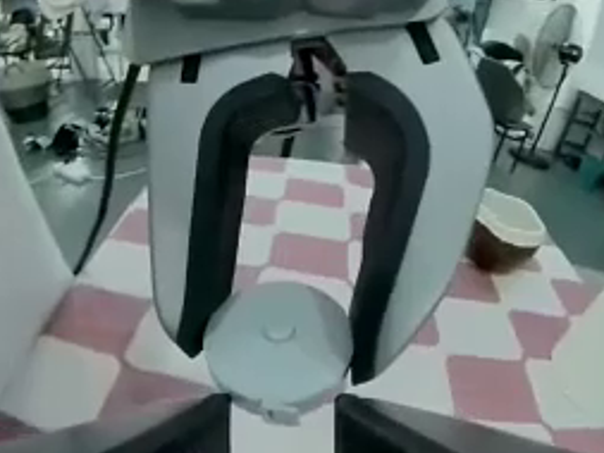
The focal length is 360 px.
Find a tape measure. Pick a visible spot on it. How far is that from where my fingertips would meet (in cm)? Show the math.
Where the fingertips would meet: at (264, 394), depth ~ 10.7 cm
Tape measure: at (278, 351), depth ~ 12.1 cm
Forward = object depth - fingertip depth = 12.1 - 10.7 = 1.4 cm
Right of the fingertips ~ 0.4 cm
Down from the fingertips ~ -0.9 cm
Distance = sqrt(forward**2 + right**2 + down**2) = sqrt(1.4**2 + 0.4**2 + (-0.9)**2) = 1.7 cm
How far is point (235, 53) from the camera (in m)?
0.12
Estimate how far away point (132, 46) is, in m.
0.12
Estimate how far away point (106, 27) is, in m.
2.57
